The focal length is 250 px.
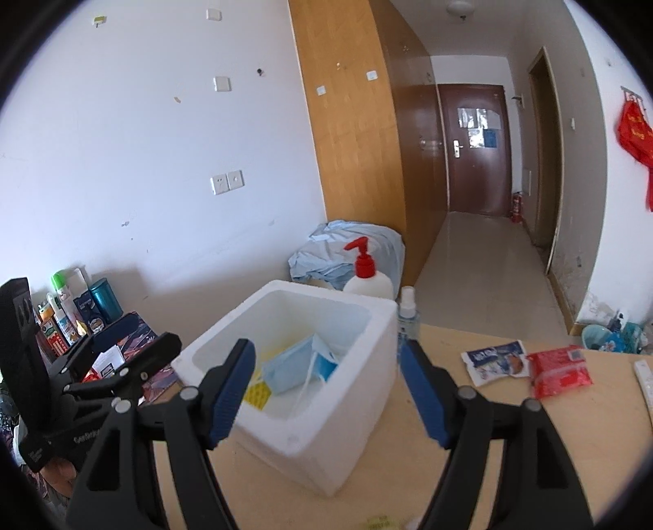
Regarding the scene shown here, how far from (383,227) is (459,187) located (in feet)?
8.49

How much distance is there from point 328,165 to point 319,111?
15.37 inches

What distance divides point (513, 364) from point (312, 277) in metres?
1.16

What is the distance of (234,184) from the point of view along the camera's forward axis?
3.589ft

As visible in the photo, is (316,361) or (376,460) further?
(376,460)

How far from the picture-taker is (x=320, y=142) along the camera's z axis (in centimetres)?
150.3

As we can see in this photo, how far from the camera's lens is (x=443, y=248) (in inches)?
94.08

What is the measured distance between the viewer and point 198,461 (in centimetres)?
4.3

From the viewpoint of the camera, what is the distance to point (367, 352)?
193 mm

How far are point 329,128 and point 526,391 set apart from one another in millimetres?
1653

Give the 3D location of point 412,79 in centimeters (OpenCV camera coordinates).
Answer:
(70.8, -164.6, 149.4)

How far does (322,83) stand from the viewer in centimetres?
125.6

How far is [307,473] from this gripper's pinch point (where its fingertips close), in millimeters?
109

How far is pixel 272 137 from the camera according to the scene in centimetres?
122.3

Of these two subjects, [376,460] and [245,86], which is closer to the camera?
[376,460]

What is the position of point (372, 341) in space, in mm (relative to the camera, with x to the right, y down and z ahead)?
(38, 54, 204)

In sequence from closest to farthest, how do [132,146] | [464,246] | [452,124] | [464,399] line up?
[464,399] < [132,146] < [464,246] < [452,124]

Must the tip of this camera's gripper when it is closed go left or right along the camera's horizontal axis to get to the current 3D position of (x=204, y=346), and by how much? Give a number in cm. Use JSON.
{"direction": "left", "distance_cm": 13.0}

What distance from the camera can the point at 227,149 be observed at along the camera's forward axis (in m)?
1.01

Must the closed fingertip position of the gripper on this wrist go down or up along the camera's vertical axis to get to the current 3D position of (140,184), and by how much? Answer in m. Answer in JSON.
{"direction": "up", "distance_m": 0.392}

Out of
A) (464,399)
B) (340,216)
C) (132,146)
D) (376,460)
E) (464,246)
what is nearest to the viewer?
(464,399)

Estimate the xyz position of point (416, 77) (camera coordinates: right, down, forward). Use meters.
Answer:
(0.796, -1.789, 1.591)

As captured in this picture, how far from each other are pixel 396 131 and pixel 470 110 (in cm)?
261.1

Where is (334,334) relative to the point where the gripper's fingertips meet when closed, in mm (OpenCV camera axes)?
(8, 30, 159)

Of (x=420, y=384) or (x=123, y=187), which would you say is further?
(x=123, y=187)

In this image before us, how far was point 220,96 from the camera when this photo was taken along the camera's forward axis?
888 millimetres

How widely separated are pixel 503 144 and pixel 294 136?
3.12 meters
